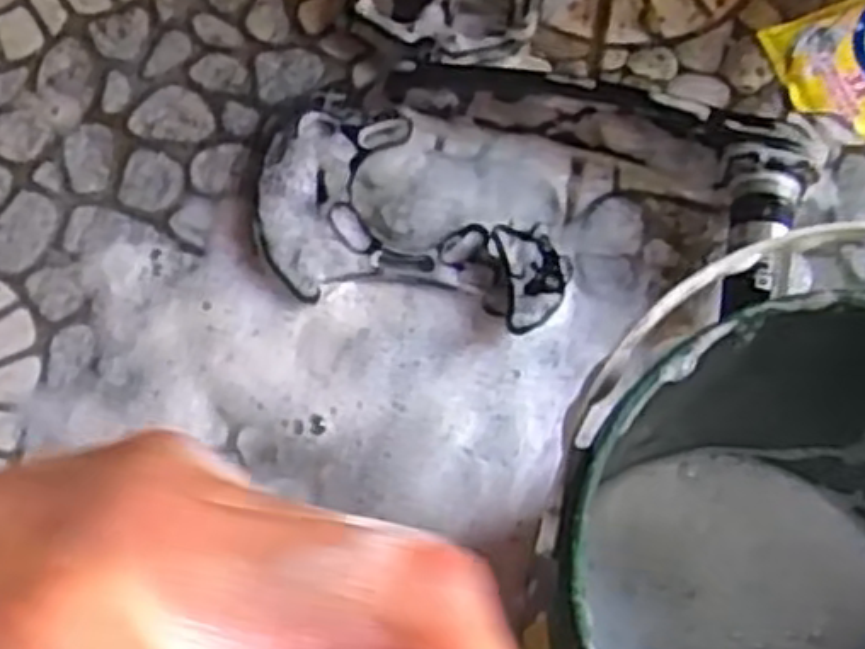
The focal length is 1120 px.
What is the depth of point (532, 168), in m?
0.516
